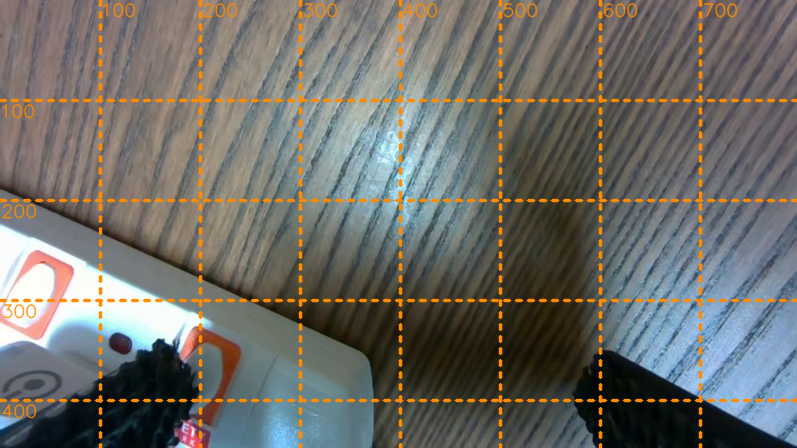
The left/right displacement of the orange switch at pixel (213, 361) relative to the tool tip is 46mm left.
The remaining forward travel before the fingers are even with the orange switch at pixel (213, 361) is 7mm.
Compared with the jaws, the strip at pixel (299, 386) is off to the left.
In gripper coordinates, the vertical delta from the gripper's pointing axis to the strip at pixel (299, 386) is 7mm down.
